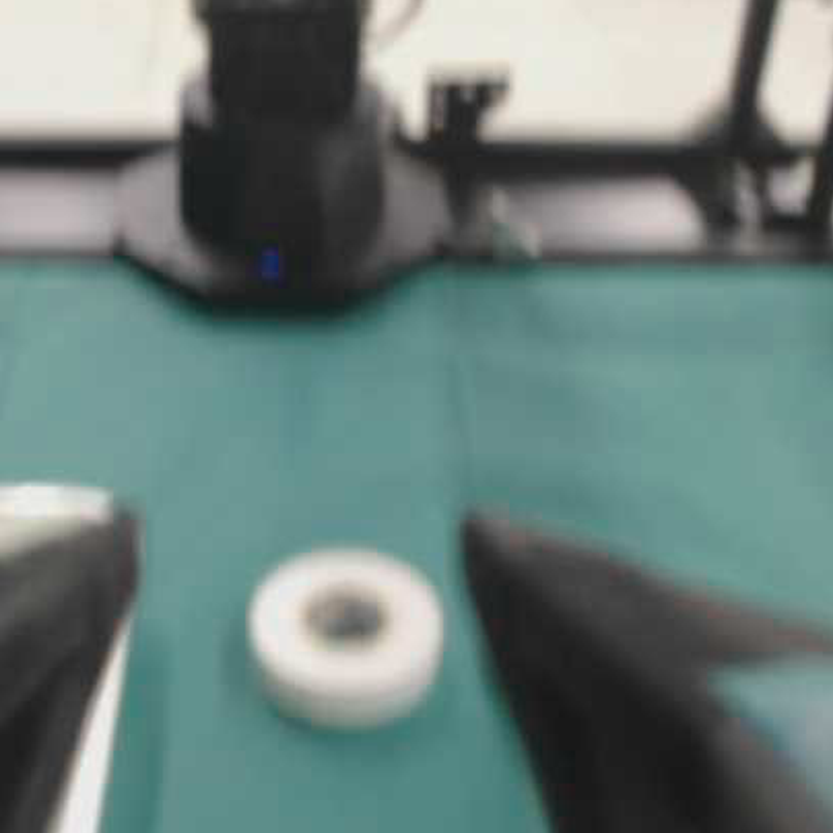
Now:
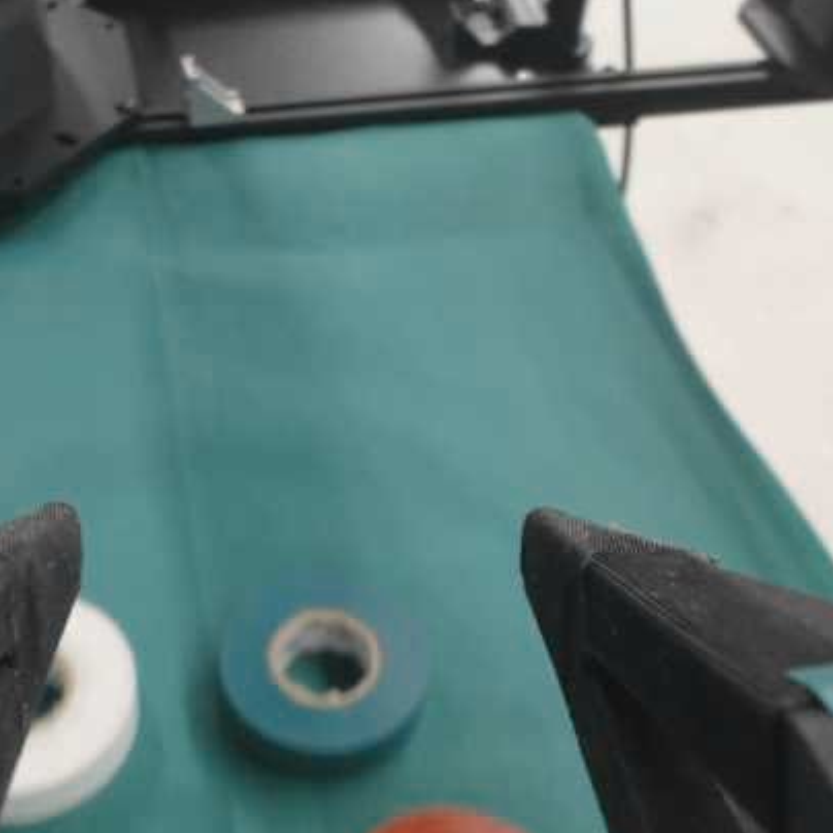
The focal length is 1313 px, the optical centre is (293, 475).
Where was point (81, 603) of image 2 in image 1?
[389, 571]
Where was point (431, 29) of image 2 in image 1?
[704, 203]
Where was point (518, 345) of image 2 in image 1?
[769, 441]
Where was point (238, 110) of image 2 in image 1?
[533, 249]
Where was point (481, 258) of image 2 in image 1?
[739, 375]
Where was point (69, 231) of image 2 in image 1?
[386, 324]
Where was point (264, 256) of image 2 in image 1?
[549, 356]
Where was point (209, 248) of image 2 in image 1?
[502, 346]
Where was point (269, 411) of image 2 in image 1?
[548, 465]
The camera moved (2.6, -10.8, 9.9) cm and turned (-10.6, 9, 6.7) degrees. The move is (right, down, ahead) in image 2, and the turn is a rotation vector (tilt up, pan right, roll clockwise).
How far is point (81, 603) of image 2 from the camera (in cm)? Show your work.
Match in image 1: (389, 571)
Lens distortion: small
Corrected for the turn = (389, 571) rotated by (10.6, -9, -6.7) degrees = (178, 328)
Parallax in y = 328 - 603 = -275 px
Pixels from centre = 328 - 475 = -147 px
Depth = (focal length * move down - pixels from centre * move ahead) / parallax = (1313 * (-10.8) - (-147) * 9.9) / (-275) = (-14180.4 - (-1455.3)) / (-275) = -12725.1 / (-275) = 46.3 cm
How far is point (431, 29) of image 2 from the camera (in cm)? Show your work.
Match in image 1: (704, 203)
Lens distortion: small
Corrected for the turn = (704, 203) rotated by (10.6, -9, -6.7) degrees = (455, -85)
Parallax in y = -85 - 29 = -114 px
Pixels from centre = -85 - 475 = -560 px
Depth = (focal length * move down - pixels from centre * move ahead) / parallax = (1313 * (-10.8) - (-560) * 9.9) / (-114) = (-14180.4 - (-5544)) / (-114) = -8636.4 / (-114) = 75.8 cm
